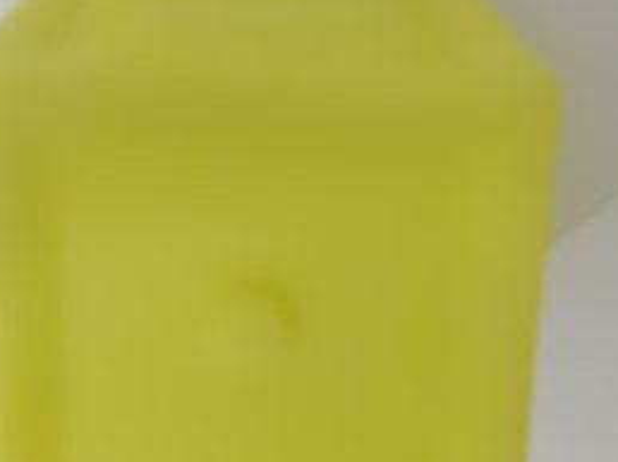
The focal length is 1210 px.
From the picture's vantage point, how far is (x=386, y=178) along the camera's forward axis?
0.109 m

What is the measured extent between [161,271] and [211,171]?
11 millimetres

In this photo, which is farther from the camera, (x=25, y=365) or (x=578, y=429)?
(x=578, y=429)

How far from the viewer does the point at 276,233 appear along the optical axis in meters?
0.110

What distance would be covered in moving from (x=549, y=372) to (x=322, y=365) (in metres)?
0.071

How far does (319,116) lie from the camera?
0.106 m

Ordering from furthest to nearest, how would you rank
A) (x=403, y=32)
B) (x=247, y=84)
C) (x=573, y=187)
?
(x=573, y=187), (x=403, y=32), (x=247, y=84)

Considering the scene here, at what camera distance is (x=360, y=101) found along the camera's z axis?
0.348 feet

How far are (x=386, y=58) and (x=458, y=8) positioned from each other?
0.102 feet

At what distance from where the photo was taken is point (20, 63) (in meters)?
0.105

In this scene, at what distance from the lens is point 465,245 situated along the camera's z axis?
0.111 m

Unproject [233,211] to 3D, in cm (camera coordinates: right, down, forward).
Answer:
(-0.7, -0.2, 10.9)

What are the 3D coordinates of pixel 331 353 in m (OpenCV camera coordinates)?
(0.002, 0.011, 0.115)

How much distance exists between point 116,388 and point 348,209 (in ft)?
0.091

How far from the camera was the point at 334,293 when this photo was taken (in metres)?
0.112

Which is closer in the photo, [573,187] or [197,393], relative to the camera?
[197,393]

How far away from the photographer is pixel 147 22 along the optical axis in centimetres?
12.6

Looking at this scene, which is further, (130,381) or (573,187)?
(573,187)

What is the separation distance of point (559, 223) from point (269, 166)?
7.1cm

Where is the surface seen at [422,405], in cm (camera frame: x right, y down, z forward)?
(1.1, 1.6, 11.7)

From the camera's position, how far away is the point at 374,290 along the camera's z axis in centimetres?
11.2

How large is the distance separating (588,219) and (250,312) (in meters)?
0.071

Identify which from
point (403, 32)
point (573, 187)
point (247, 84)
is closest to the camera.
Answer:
point (247, 84)
